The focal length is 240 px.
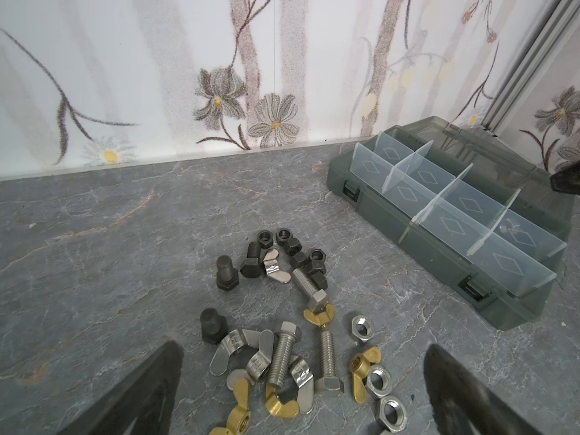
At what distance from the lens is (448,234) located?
331 mm

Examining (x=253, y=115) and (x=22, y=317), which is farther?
(x=253, y=115)

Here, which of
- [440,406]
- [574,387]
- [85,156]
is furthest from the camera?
[85,156]

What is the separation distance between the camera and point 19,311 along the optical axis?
0.259 m

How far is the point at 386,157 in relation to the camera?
43.2cm

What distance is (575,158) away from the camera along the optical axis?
0.497 metres

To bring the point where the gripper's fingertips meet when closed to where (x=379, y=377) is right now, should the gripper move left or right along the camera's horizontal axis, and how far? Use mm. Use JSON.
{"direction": "right", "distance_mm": 84}

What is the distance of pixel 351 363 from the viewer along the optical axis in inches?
9.36

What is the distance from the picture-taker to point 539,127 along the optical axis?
21.50 inches

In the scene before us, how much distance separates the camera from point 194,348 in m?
0.244

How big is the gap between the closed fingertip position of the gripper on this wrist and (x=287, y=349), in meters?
0.151

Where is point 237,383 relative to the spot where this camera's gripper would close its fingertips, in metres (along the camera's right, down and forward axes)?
(-0.050, 0.088, 0.124)

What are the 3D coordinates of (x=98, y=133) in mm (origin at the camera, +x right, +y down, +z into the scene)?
(-304, -125, 400)

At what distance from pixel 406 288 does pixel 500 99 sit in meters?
0.619

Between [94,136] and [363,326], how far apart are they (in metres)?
0.476

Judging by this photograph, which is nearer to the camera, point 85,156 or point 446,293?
point 446,293

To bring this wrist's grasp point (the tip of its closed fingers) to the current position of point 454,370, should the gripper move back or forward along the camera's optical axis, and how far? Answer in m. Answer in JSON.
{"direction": "back", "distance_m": 0.021}

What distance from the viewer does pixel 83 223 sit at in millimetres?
329

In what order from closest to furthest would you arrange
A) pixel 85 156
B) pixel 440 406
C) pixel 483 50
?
1. pixel 440 406
2. pixel 85 156
3. pixel 483 50

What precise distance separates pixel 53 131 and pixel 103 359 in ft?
1.108

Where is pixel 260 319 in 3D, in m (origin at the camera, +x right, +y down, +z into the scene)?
(-0.031, 0.103, 0.264)

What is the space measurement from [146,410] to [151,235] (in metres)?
0.280

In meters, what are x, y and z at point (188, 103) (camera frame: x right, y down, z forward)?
(-0.167, -0.177, 0.409)

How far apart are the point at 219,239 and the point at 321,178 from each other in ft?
0.648

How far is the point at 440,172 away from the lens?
364 mm

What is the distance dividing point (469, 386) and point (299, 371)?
0.179m
